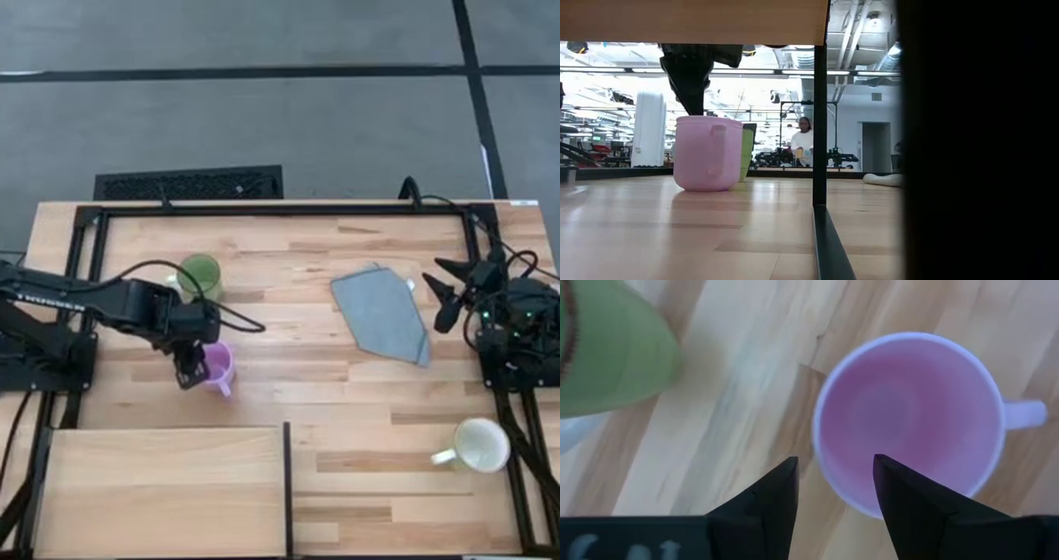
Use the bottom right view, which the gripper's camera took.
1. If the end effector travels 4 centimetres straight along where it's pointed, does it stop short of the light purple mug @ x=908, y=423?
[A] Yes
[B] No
A
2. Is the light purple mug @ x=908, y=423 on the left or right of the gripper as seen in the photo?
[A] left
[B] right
B
